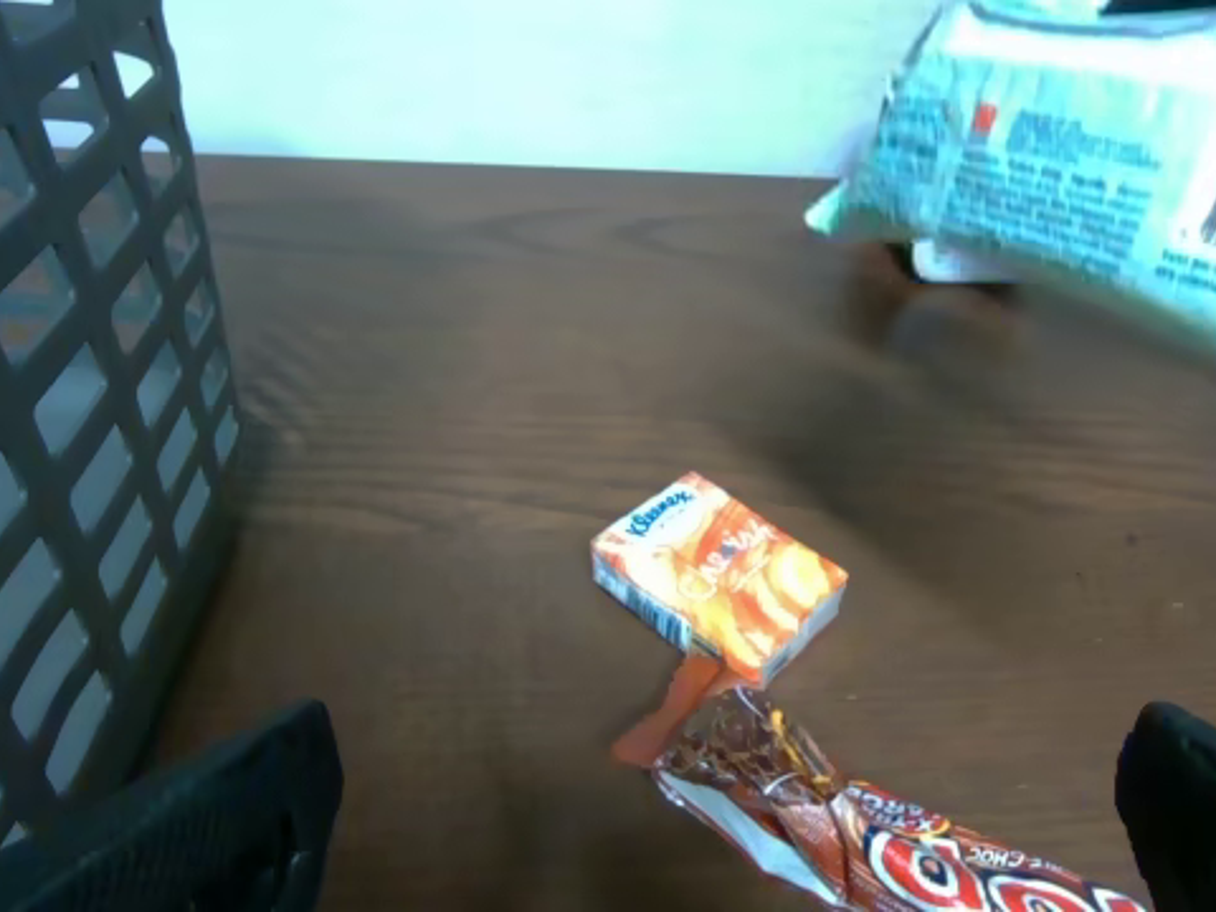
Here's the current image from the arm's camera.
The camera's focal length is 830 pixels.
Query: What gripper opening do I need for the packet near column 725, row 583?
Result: 5.4 cm
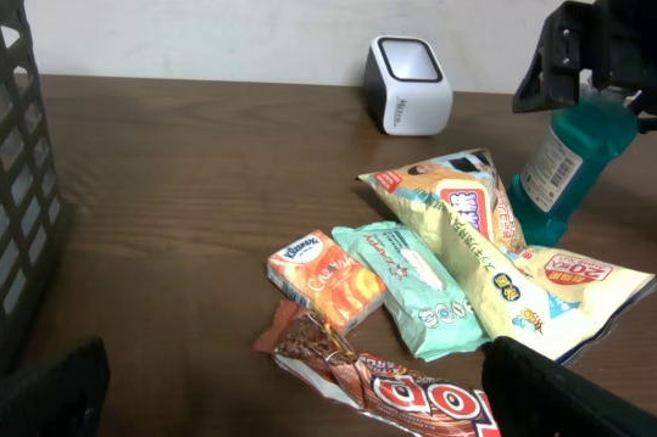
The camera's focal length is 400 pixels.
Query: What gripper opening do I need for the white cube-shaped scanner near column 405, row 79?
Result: 10.9 cm
